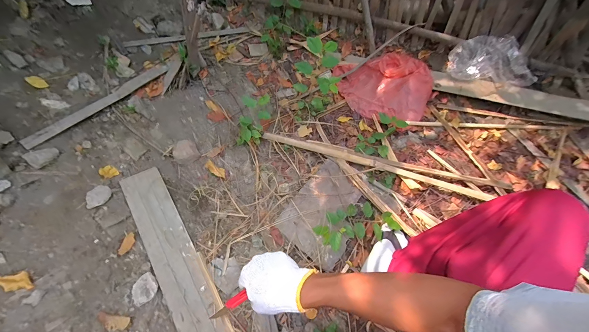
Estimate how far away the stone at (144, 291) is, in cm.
67.1
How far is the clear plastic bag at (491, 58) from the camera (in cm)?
106.3
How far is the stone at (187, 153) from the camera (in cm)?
87.4
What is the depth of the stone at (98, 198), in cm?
75.0
